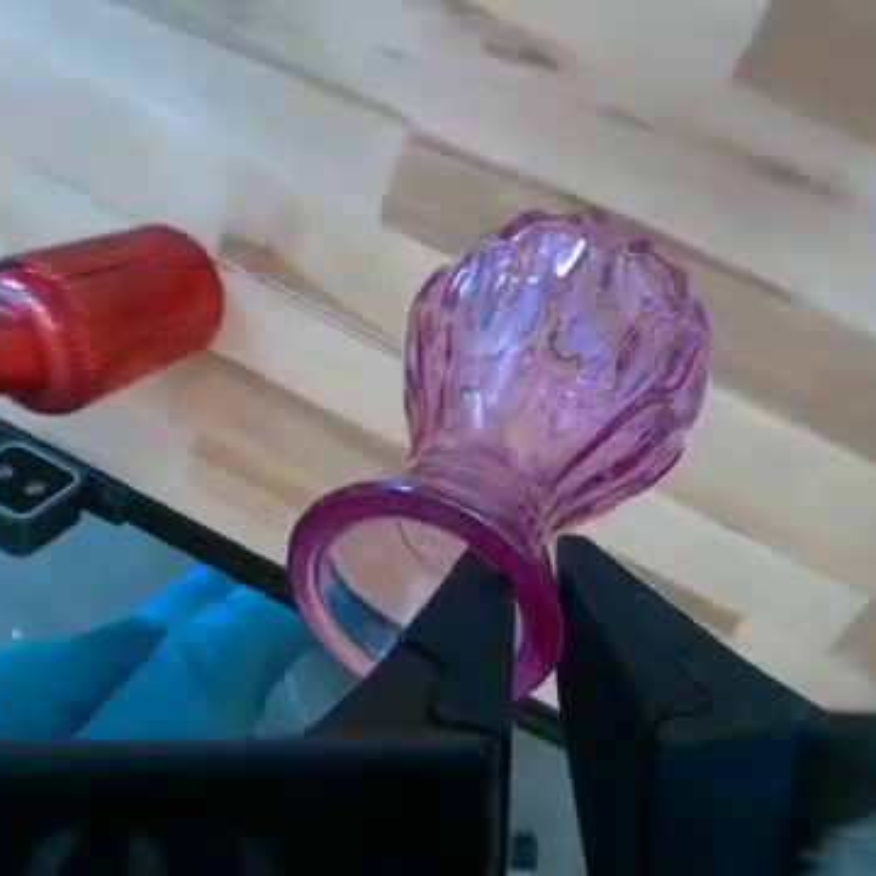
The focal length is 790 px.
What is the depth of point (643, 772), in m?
0.063
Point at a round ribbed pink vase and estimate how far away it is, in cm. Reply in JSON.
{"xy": [556, 351], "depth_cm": 13.1}
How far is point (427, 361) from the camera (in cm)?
14.2
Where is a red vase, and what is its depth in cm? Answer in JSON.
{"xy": [91, 307], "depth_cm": 28.1}
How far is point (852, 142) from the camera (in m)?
0.270
